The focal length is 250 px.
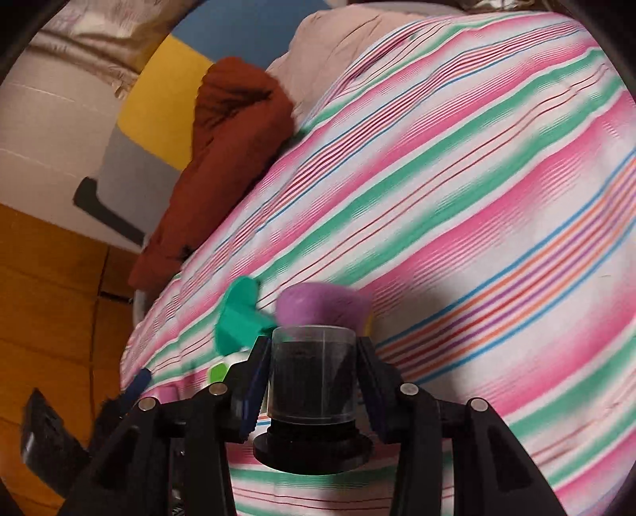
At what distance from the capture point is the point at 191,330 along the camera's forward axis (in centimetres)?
29.2

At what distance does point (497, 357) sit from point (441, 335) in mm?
35

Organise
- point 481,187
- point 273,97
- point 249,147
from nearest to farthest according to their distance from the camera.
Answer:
point 481,187
point 273,97
point 249,147

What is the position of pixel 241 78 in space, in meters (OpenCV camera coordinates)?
(-0.089, -0.247, 0.219)

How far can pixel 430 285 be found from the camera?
12.7 cm

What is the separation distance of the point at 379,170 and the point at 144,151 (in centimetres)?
85.7

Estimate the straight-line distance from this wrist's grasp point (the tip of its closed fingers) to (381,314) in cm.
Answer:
4.5

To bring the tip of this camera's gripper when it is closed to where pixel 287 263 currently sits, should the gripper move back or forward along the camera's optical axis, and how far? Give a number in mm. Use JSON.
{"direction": "forward", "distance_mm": 76}

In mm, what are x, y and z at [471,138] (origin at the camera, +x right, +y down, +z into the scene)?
(110, -96, 122)

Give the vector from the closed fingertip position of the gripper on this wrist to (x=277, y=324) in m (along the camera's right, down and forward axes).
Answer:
(-0.026, -0.004, 0.038)

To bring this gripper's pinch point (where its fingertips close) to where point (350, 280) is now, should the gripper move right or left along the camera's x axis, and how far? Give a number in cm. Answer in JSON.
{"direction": "right", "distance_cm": 2.5}

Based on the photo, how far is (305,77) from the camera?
31.9 cm

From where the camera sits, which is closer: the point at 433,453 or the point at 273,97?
the point at 433,453

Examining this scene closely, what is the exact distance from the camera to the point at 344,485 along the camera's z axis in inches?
4.64

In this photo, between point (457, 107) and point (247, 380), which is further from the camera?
point (457, 107)

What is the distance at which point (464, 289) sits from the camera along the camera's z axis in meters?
0.114

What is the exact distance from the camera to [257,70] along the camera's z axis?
0.217 meters

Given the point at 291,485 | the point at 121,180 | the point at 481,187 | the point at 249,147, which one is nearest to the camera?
the point at 481,187

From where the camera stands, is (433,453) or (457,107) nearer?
(433,453)

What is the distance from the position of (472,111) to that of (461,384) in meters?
0.187

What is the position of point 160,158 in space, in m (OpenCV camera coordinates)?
(-0.531, -0.416, 0.658)

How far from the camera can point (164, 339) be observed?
36.4 centimetres

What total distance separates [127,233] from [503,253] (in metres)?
1.344

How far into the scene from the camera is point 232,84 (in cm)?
23.3

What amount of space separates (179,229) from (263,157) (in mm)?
175

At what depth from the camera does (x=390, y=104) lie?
174 mm

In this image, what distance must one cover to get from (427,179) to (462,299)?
3.24 inches
